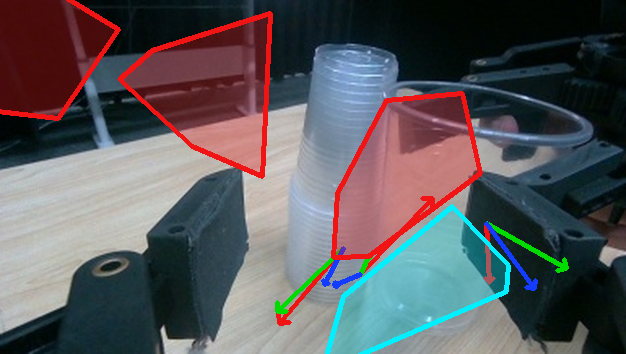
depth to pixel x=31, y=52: 1.7 meters
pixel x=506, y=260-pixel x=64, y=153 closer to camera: pixel x=506, y=260
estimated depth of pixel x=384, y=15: 1.5 meters
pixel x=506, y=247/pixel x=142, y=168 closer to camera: pixel x=506, y=247
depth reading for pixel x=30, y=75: 1.7 meters
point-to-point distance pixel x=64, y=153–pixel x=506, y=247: 1.9 meters
